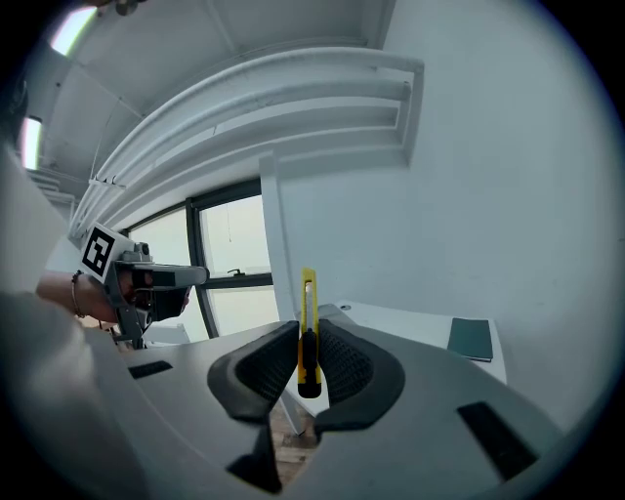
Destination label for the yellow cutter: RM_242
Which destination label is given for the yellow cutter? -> The yellow cutter's destination label is RM_242.
Is it more than 37 cm from the camera to point x=351, y=207? -> yep
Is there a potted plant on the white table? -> No, there isn't.
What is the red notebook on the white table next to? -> The notebook-like item on the white table is dark green, not red, and it lies near the wall.
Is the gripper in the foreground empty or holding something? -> Holding something
Check whether point x=209, y=308 lies at a greater depth than the knife at pixel x=308, y=332. -> yep
distance from the knife at pixel x=308, y=332 to point x=351, y=207? Roughly is fine. Tell me briefly. -> Close to 91 cm.
